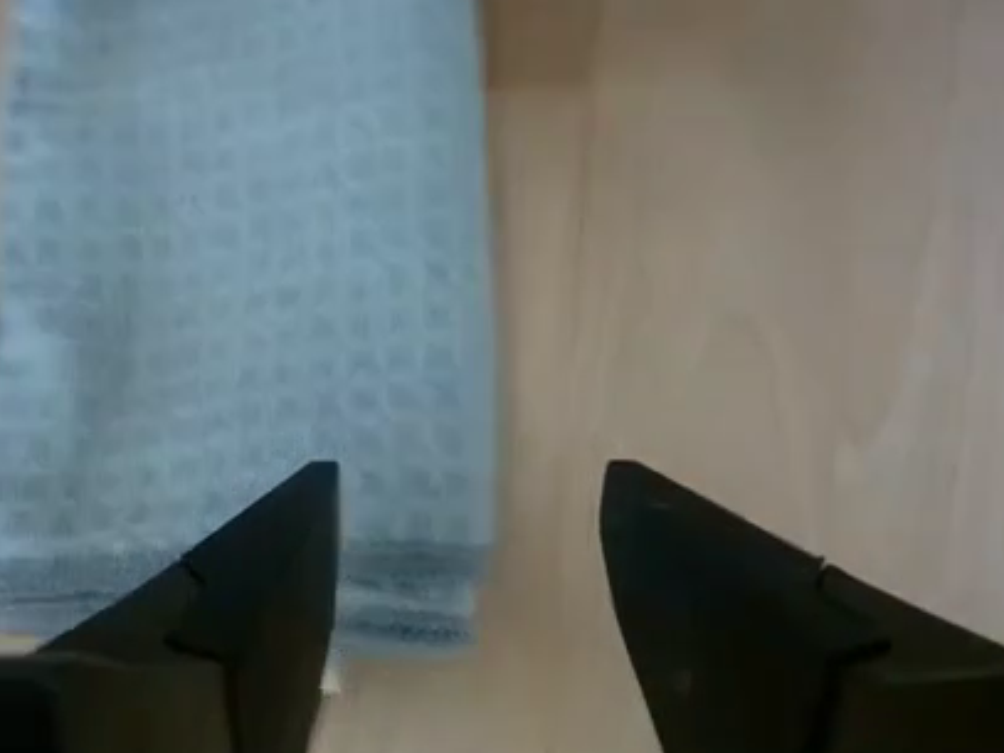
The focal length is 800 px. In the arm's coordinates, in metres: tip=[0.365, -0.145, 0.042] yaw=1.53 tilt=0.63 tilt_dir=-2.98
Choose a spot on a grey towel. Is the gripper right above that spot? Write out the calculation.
Grey towel: at (240, 265)
Spot straight below the gripper: (483, 527)
Gap right in the picture ≈ -0.047 m
Gap up in the picture ≈ 0.052 m
Picture right, in the arm's axes = (cos(yaw), sin(yaw)) = (cos(1.53), sin(1.53)) = (0.041, 0.999)
Picture up, in the arm's axes = (-sin(yaw), cos(yaw)) = (-0.999, 0.041)
Move = gap right · picture right + gap up · picture up = -0.047 · (0.041, 0.999) + 0.052 · (-0.999, 0.041) = (-0.054, -0.045) m
Goal = tip + move = (0.365, -0.145) + (-0.054, -0.045) = (0.311, -0.190) m
Length of the move = √((-0.054)² + (-0.045)²) = 0.070 m
Lined up (within 0.02 m)? 0.070 ≥ 0.02, so no
